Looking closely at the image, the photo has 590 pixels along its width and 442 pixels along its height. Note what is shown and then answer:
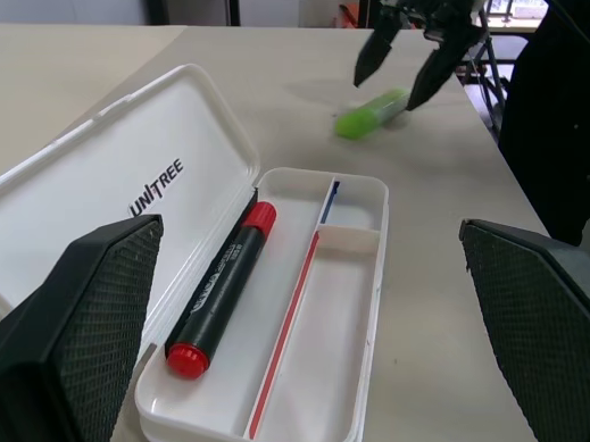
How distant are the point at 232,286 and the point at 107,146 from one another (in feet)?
0.294

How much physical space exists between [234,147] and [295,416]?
0.604 feet

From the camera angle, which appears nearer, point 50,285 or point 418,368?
point 50,285

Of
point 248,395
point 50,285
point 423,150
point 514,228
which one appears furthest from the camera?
point 423,150

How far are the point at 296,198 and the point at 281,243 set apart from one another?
0.163 feet

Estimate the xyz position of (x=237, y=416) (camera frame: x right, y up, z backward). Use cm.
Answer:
(-2.4, -7.9, -18.3)

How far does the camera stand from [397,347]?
214 mm

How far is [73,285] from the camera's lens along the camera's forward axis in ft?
0.215

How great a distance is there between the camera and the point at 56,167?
179mm

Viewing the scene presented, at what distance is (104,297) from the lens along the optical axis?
0.229 ft

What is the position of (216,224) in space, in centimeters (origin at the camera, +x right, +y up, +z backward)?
(-4.7, -0.2, -26.6)

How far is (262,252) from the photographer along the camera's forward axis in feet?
0.866

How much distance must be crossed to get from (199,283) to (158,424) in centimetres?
7.1

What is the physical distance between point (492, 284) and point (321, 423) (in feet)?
0.385

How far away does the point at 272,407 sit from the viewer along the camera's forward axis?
0.615 feet

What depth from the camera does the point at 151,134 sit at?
0.769 feet

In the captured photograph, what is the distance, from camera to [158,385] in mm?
189

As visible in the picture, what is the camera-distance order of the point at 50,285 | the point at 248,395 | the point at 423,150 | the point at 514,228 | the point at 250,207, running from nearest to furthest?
the point at 50,285
the point at 514,228
the point at 248,395
the point at 250,207
the point at 423,150

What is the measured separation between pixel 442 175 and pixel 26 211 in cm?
27.7

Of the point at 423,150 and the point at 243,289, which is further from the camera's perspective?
the point at 423,150

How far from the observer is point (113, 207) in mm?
201

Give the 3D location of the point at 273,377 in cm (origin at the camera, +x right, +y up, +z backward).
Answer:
(-1.0, -6.9, -19.8)

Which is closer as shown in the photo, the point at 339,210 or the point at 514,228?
the point at 514,228
